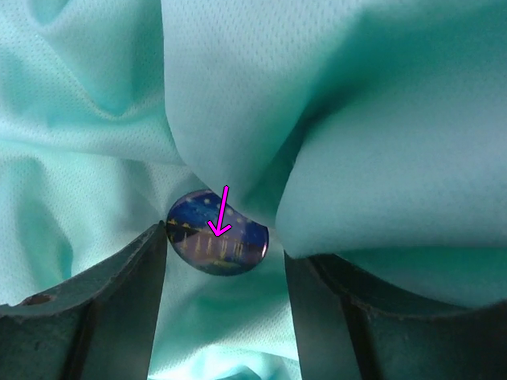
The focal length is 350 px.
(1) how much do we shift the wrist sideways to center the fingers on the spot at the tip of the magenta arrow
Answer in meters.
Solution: 0.003 m left
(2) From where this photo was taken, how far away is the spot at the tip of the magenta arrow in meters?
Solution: approx. 0.139 m
